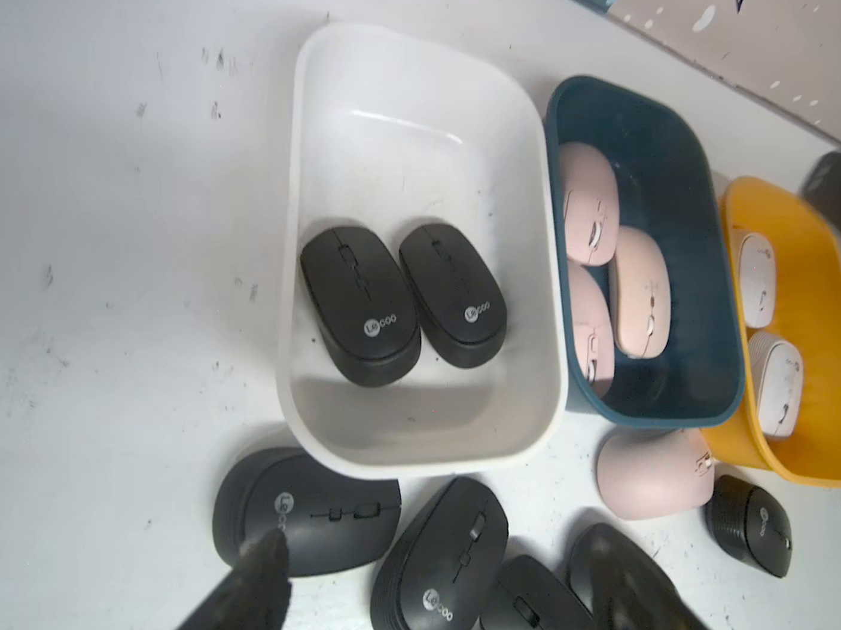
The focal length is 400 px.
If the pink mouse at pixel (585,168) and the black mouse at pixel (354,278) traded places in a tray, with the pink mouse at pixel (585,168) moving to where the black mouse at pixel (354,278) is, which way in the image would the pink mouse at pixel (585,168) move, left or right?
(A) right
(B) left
B
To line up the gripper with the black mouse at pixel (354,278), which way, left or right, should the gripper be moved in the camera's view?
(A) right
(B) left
B
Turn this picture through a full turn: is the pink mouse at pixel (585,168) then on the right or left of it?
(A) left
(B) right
B
